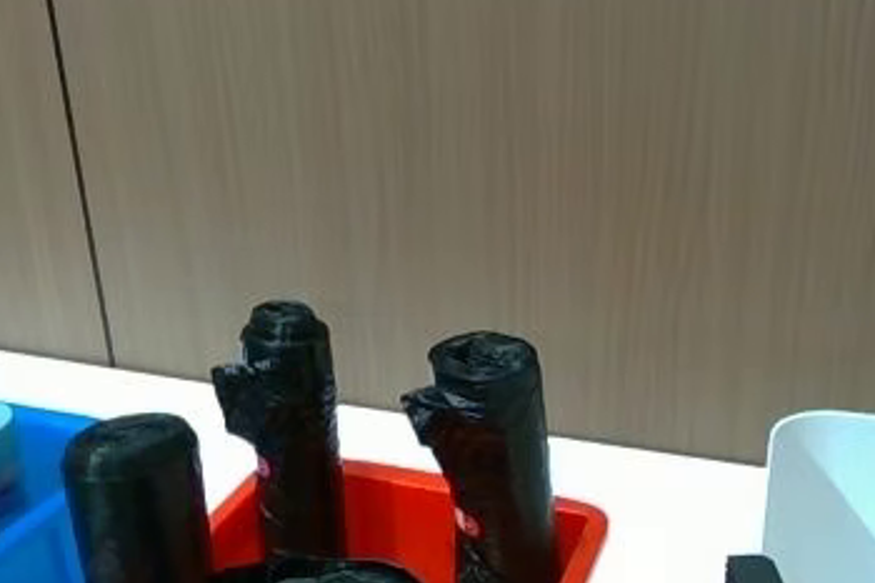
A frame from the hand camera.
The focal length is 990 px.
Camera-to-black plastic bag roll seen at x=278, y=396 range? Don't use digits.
forty-three centimetres
